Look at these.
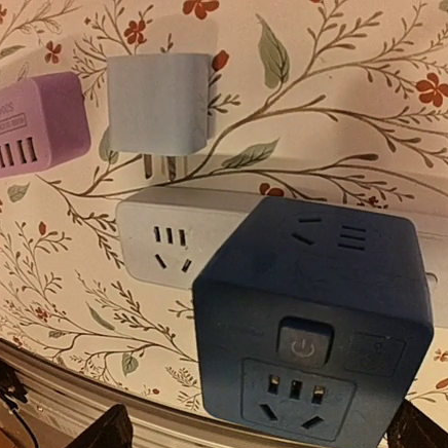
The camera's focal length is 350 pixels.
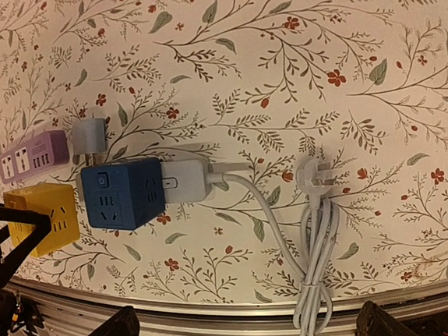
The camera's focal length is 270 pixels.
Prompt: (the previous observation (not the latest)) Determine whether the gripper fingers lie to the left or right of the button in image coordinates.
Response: left

